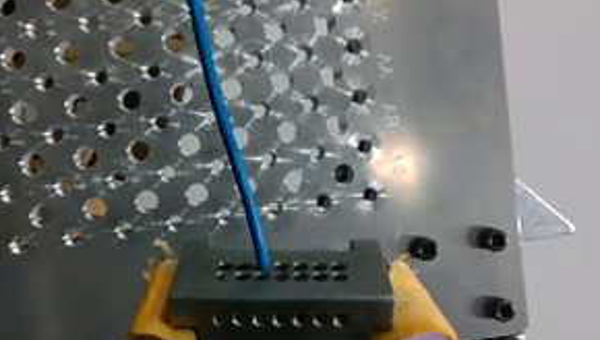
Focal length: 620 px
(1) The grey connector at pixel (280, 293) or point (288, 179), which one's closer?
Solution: the grey connector at pixel (280, 293)
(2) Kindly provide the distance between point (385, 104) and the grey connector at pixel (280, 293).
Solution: around 6.2 inches
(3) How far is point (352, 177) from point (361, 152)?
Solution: around 0.4 inches
